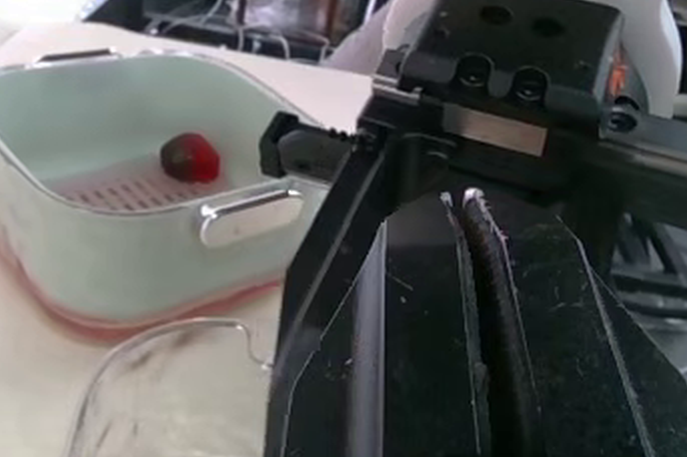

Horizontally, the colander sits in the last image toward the left.
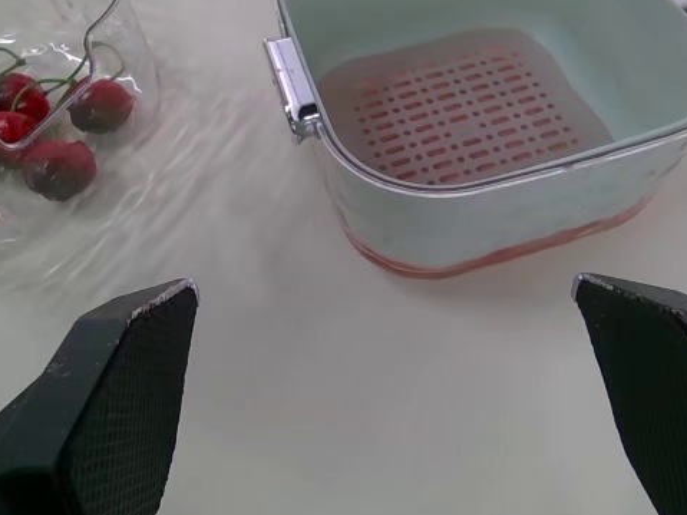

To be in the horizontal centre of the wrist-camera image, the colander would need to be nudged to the left.
